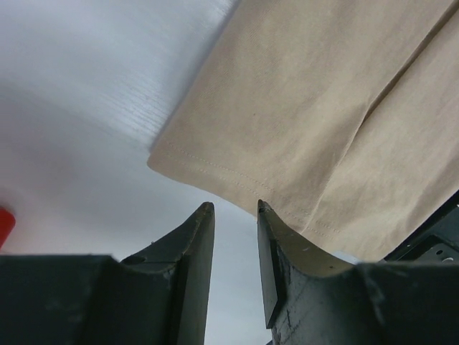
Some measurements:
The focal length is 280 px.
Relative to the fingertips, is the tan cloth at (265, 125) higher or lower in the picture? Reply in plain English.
In the picture, the tan cloth at (265, 125) appears higher than the fingertips.
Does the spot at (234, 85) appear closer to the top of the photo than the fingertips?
Yep.
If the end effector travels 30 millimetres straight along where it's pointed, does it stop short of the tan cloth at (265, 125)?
Yep
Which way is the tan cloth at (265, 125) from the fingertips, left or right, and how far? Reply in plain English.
The horizontal offset in the image from the tool tip to the tan cloth at (265, 125) is 1.9 centimetres right.
